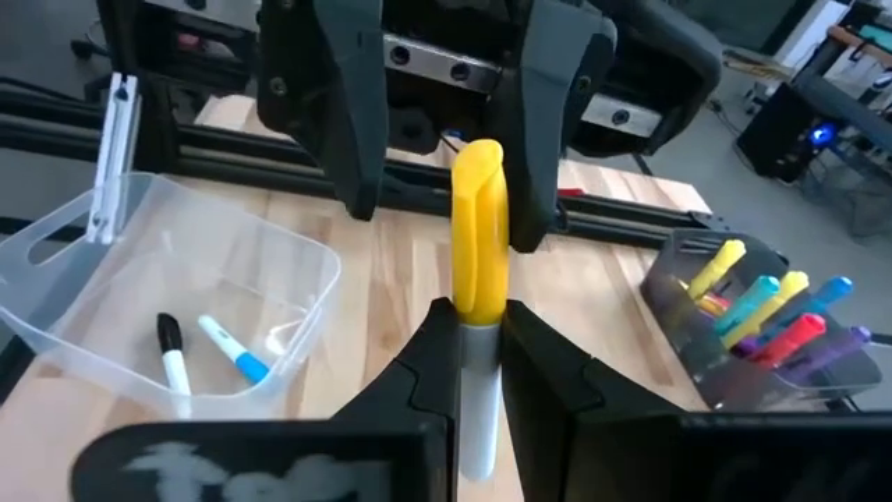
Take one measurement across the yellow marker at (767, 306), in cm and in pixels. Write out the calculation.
Real size: about 9.6 cm
Endpoints: (725, 346), (804, 273)
Size in pixels = sqrt((804 - 725)^2 + (346 - 273)^2) = 108 px
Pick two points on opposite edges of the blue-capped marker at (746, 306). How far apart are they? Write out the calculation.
Real size: about 7.5 cm
Endpoints: (718, 334), (775, 278)
Size in pixels = sqrt((775 - 718)^2 + (334 - 278)^2) = 80 px
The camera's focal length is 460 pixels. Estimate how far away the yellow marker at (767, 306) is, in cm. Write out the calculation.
Depth = focal length * real size / size in pixels = 460 * 9.6 / 108 = 40.9 cm
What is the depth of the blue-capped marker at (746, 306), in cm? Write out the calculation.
Depth = focal length * real size / size in pixels = 460 * 7.5 / 80 = 43.1 cm
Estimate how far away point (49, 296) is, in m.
0.341
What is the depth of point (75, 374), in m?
0.316
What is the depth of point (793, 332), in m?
0.385
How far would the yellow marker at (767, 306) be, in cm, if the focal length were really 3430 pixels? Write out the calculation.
Depth = focal length * real size / size in pixels = 3430 * 9.6 / 108 = 304.9 cm
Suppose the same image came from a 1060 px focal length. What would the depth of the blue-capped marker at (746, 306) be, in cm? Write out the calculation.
Depth = focal length * real size / size in pixels = 1060 * 7.5 / 80 = 99.4 cm
